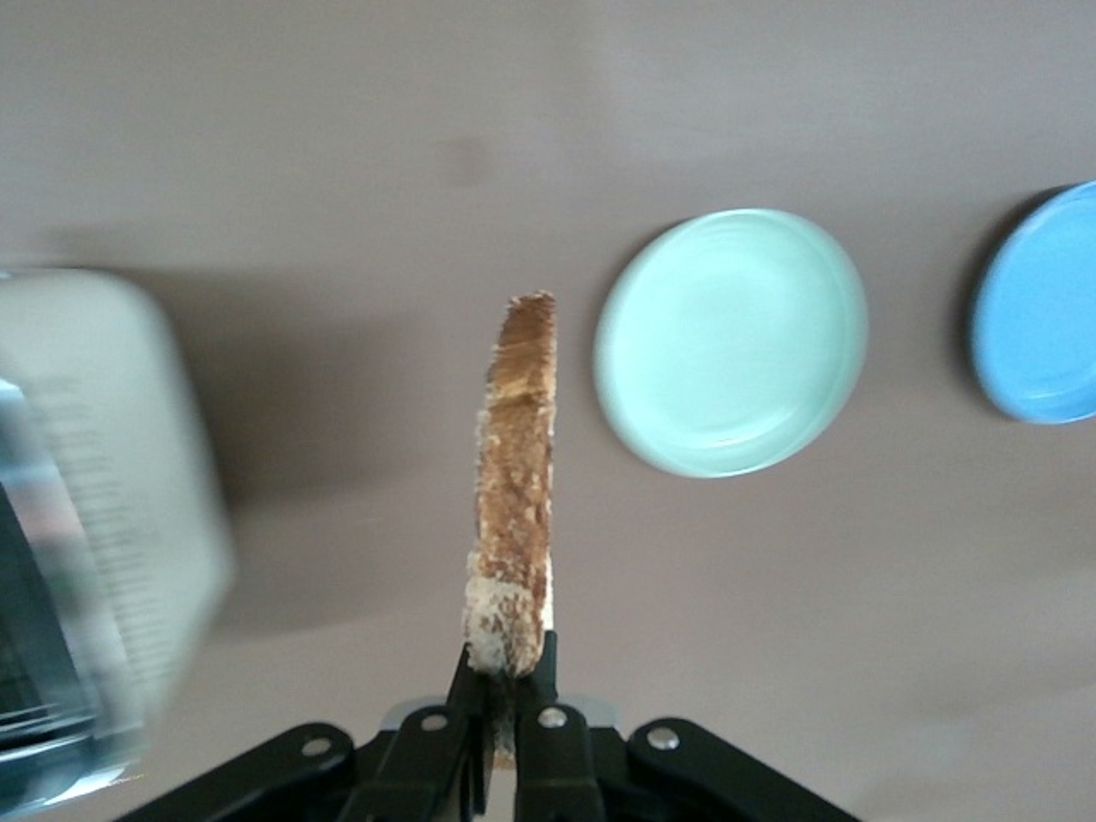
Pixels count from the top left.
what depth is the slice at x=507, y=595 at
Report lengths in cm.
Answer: Roughly 12.9 centimetres.
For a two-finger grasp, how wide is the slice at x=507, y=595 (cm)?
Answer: Roughly 1.4 centimetres.
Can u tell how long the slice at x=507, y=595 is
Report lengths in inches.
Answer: Roughly 3.3 inches.
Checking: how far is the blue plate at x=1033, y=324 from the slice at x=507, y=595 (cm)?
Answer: Roughly 58.8 centimetres.
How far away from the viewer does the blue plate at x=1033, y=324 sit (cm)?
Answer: Roughly 54.1 centimetres.
